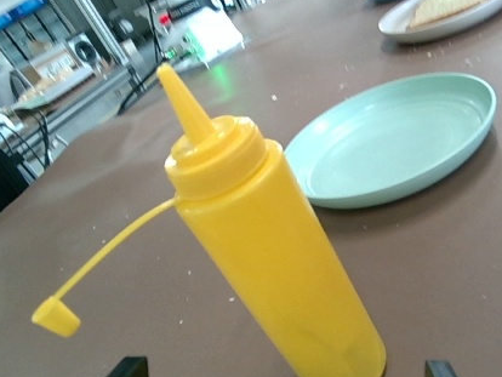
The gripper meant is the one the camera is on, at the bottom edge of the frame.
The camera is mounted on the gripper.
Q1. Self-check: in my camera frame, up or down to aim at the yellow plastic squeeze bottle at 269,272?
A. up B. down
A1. A.

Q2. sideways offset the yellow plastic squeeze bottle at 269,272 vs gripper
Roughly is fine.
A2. left: 0.01 meters

